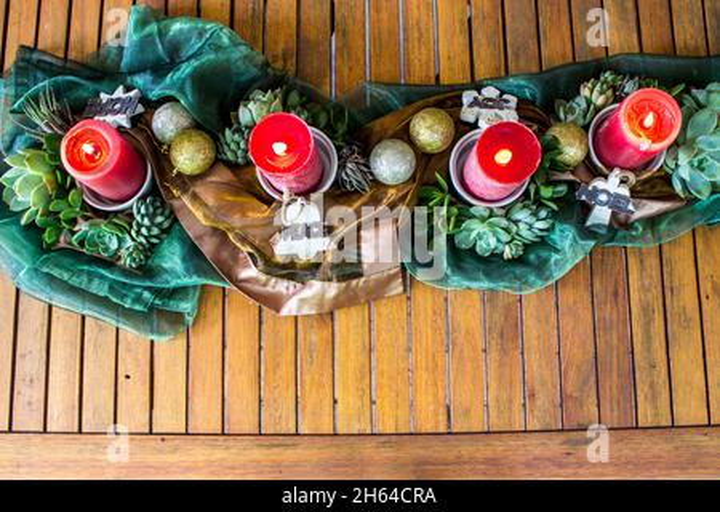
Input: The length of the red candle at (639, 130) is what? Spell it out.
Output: Twelve centimetres.
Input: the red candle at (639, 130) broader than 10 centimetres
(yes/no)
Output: No.
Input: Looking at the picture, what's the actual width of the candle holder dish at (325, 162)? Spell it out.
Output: Eleven centimetres.
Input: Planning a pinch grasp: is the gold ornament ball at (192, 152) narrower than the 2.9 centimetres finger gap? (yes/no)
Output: No.
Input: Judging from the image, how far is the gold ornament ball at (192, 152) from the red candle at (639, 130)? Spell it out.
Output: Fifty-eight centimetres.
